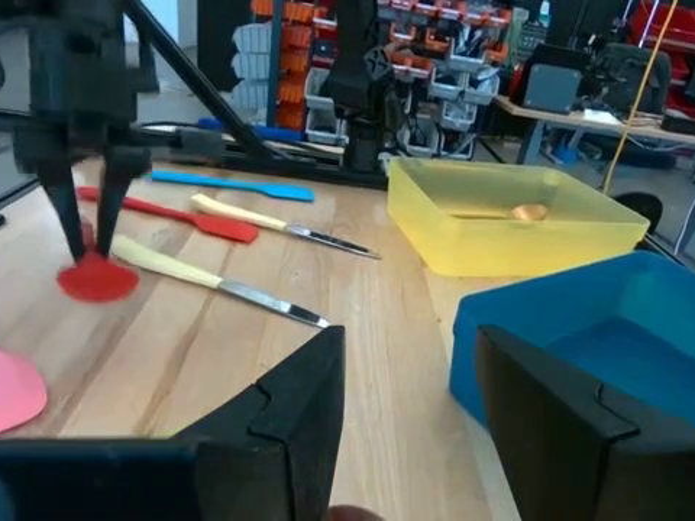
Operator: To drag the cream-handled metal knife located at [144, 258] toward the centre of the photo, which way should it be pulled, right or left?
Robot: right
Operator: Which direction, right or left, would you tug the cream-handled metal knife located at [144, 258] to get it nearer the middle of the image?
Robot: right
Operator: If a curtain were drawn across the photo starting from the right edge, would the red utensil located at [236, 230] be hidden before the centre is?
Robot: no
